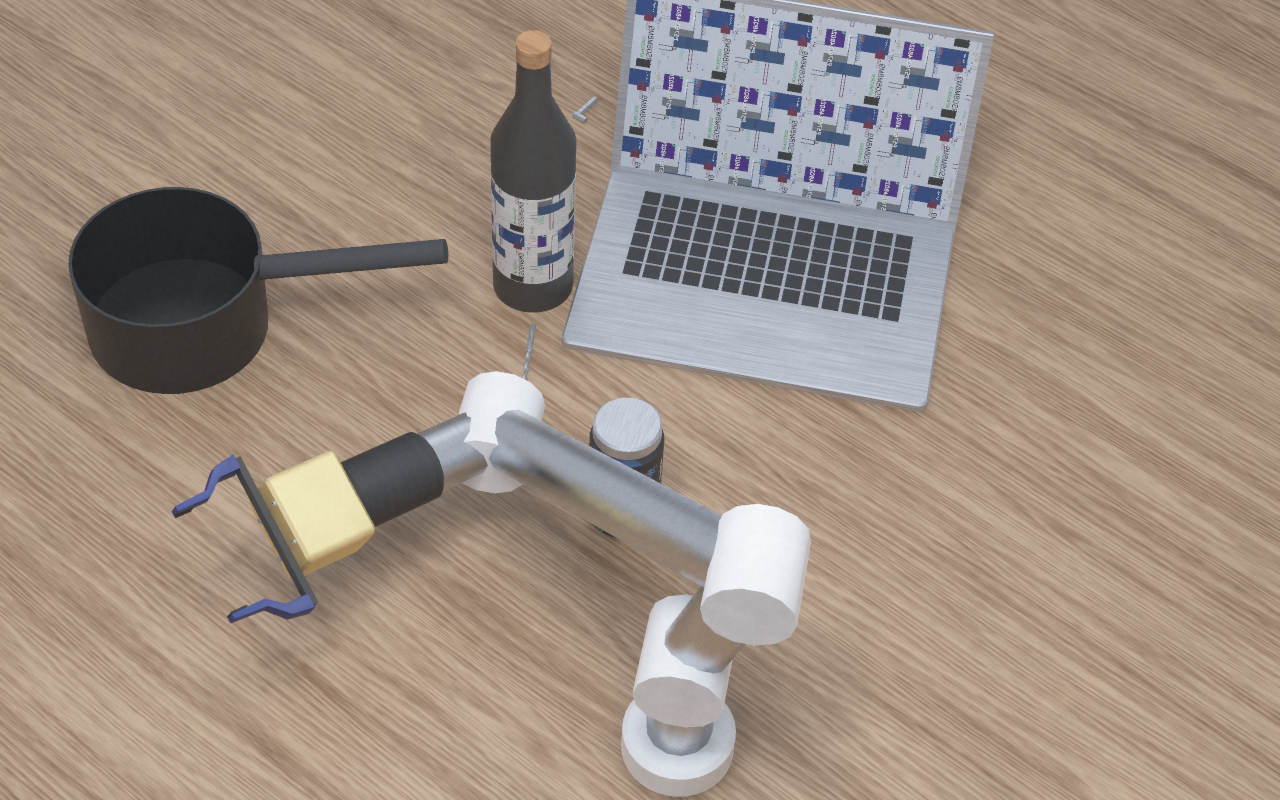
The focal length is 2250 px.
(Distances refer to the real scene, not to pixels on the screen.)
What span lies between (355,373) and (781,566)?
608mm

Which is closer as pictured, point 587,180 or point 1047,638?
point 1047,638

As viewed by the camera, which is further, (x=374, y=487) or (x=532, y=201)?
(x=532, y=201)

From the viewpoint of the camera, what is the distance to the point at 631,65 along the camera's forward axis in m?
2.144

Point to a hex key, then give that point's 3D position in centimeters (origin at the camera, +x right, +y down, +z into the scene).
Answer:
(584, 109), at (-5.6, -29.3, 227.5)

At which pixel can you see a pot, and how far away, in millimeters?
(188, 278), 2113 millimeters

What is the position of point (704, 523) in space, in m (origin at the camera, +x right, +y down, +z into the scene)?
(0.047, 0.090, 1.638)

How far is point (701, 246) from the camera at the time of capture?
215.2 cm

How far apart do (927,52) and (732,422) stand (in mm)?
389

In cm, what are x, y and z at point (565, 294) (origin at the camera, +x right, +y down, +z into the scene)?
(-7.0, -9.9, 211.2)

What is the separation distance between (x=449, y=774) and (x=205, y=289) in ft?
1.861

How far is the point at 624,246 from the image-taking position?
2.150 m

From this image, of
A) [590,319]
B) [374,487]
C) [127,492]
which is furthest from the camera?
[590,319]

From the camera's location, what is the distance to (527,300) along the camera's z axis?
2.095 meters

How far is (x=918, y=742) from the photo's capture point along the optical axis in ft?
6.005

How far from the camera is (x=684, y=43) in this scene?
6.958ft

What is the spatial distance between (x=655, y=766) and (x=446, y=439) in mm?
312

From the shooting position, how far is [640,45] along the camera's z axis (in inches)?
83.87

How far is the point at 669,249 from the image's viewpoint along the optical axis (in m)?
2.149
